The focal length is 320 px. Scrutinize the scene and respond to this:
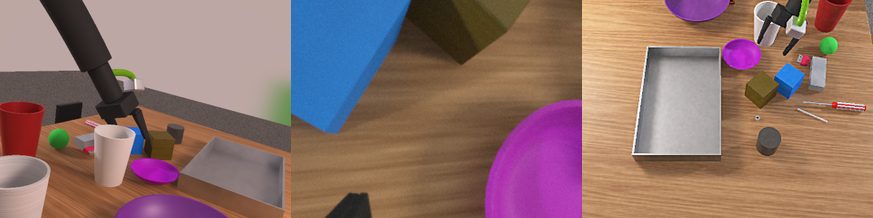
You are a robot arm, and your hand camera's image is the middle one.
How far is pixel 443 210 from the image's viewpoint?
0.481 feet

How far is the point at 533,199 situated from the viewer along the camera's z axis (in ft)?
0.503

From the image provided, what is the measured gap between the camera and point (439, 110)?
15.1 centimetres

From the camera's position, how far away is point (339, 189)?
0.452 ft

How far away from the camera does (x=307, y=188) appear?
0.135m

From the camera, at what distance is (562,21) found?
171 millimetres
